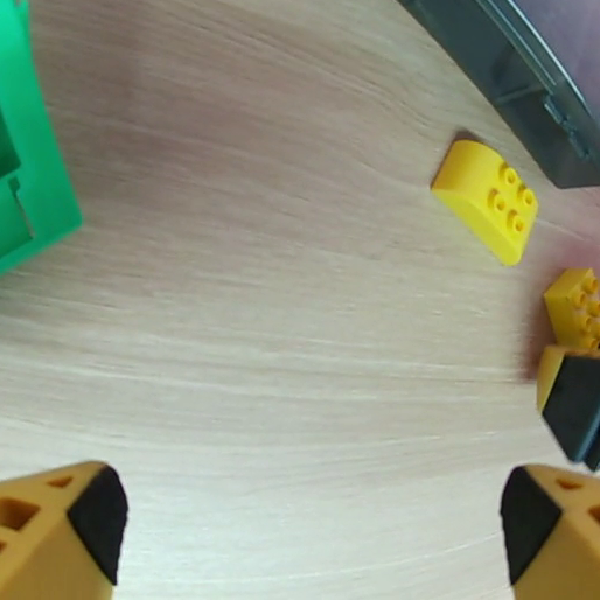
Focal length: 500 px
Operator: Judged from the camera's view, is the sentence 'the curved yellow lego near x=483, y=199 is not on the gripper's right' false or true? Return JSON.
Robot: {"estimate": "false"}
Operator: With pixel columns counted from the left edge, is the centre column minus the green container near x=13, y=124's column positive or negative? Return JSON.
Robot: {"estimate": "positive"}
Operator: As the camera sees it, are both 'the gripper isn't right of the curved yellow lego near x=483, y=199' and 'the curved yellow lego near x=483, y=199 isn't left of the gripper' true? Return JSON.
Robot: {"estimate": "yes"}
